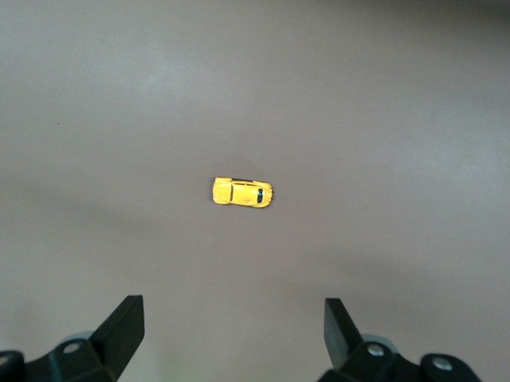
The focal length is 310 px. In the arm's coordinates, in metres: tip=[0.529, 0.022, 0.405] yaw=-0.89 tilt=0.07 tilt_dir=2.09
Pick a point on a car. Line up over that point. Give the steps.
Car: pixel (243, 192)
Where the gripper would land: (263, 203)
Offset right in the picture ≈ -0.033 m
Offset up in the picture ≈ 0.020 m
Picture right, in the arm's axes = (cos(yaw), sin(yaw)) = (cos(-0.89), sin(-0.89)) = (0.629, -0.777)
Picture up, in the arm's axes = (-sin(yaw), cos(yaw)) = (0.777, 0.629)
Move = offset right × picture right + offset up × picture up = -0.033 × (0.629, -0.777) + 0.020 × (0.777, 0.629) = (-0.005, 0.038) m
Target = tip + move = (0.529, 0.022) + (-0.005, 0.038) = (0.524, 0.060) m
Distance to move = √((-0.005)² + 0.038²) = 0.038 m
Lined up before the move (within 0.02 m)? 0.038 ≥ 0.02, so no
